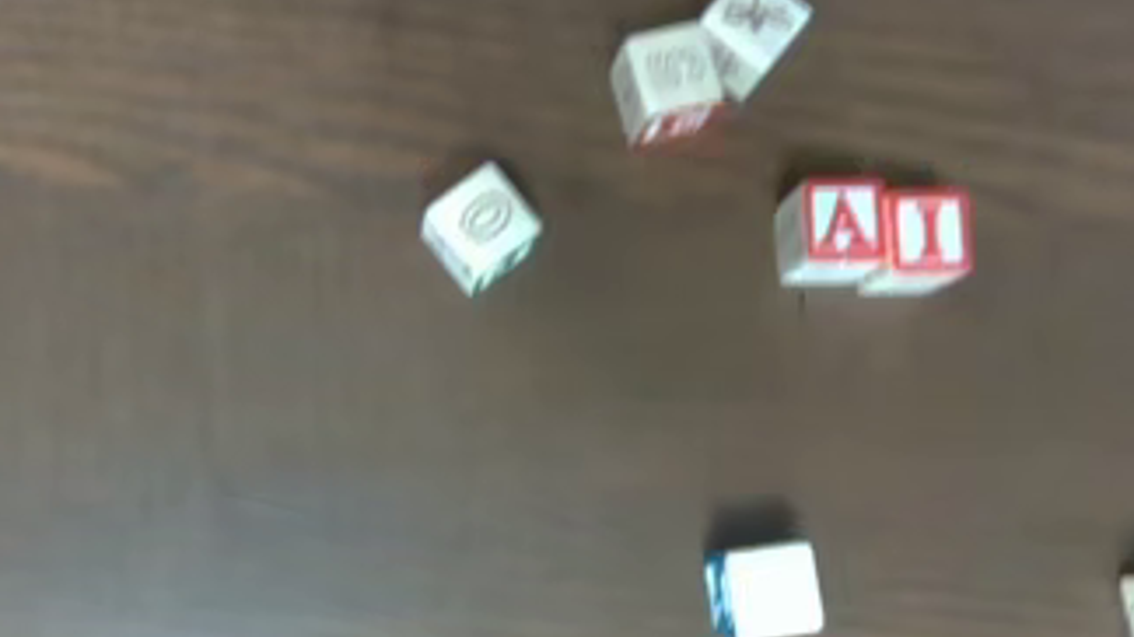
Quick one: the block @ (481,225) wider than 0.6 inches?
(A) Yes
(B) No
Answer: A
which way does the block @ (481,225) need to move to get to the football cube @ (761,579)? left or right?
(A) left
(B) right
Answer: B
Considering only the image's vertical axis, to reach the football cube @ (761,579), which way does the block @ (481,225) need to move?
(A) down
(B) up
Answer: A
